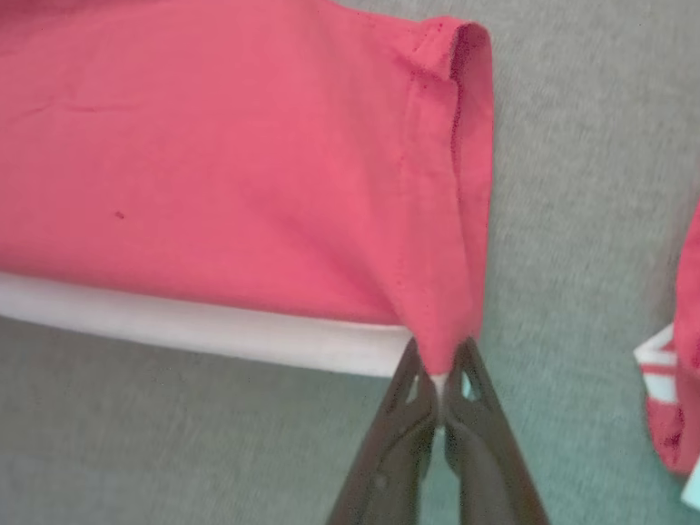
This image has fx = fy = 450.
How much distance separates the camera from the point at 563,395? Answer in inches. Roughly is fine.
It's 6in away.
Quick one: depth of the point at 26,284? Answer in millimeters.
177mm or so.
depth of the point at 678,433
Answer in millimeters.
121mm.
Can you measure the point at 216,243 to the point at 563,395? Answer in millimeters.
I get 130mm.
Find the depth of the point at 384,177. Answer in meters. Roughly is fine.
It's 0.15m away.
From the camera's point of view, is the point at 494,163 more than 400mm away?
No
